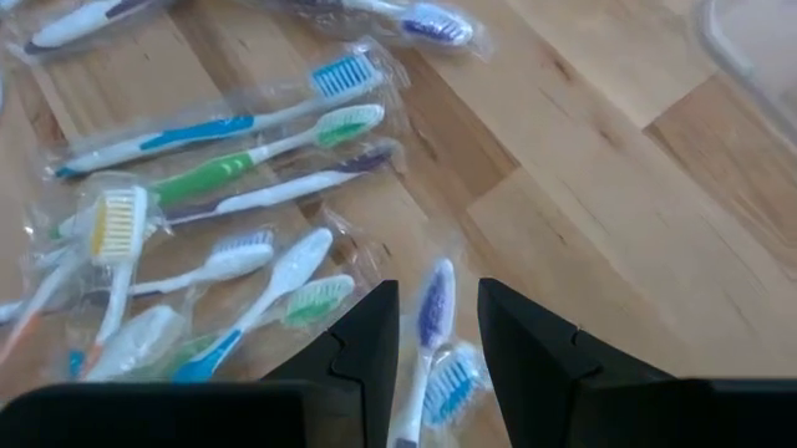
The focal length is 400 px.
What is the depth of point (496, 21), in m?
0.18
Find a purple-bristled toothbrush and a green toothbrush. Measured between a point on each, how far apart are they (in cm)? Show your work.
Purple-bristled toothbrush: at (346, 169), depth ≈ 17.2 cm
Green toothbrush: at (346, 122), depth ≈ 17.1 cm
Difference across the image ≈ 2.0 cm
Depth difference = 17.2 - 17.1 = 0.1 cm
Total distance = √(difference across the image² + depth difference²) = √(2.0² + 0.1²) = 2.0 cm
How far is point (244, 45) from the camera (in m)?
0.20
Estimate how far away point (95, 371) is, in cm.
14.2
